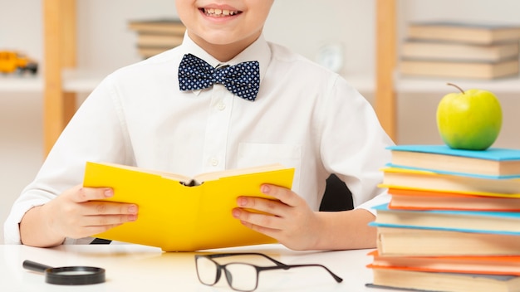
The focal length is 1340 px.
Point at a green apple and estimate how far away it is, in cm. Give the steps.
Position in the image: (469, 119)
Edge pixels: (437, 119), (501, 119)
Apparent size = 501 - 437 = 64 px
True size ~ 6.9 cm
Depth = focal length * true size / apparent size = 1340 * 6.9 / 64 = 144.5 cm
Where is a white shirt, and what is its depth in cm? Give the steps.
Position in the image: (220, 128)
Edge pixels: (61, 135), (376, 122)
Apparent size = sqrt((376 - 61)**2 + (135 - 122)**2) = 315 px
True size ~ 44.5 cm
Depth = focal length * true size / apparent size = 1340 * 44.5 / 315 = 189.3 cm
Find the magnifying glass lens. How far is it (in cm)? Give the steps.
Position in the image: (75, 272)
Edge pixels: (54, 273), (96, 272)
Apparent size = sqrt((96 - 54)**2 + (273 - 272)**2) = 42 px
True size ~ 4.7 cm
Depth = focal length * true size / apparent size = 1340 * 4.7 / 42 = 150.0 cm
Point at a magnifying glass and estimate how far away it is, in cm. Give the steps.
Position in the image: (67, 274)
Edge pixels: (22, 265), (104, 278)
Apparent size = sqrt((104 - 22)**2 + (278 - 265)**2) = 83 px
True size ~ 9.0 cm
Depth = focal length * true size / apparent size = 1340 * 9.0 / 83 = 145.3 cm
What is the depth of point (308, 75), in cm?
192.8
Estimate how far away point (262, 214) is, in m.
1.60
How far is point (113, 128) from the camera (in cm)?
188.7
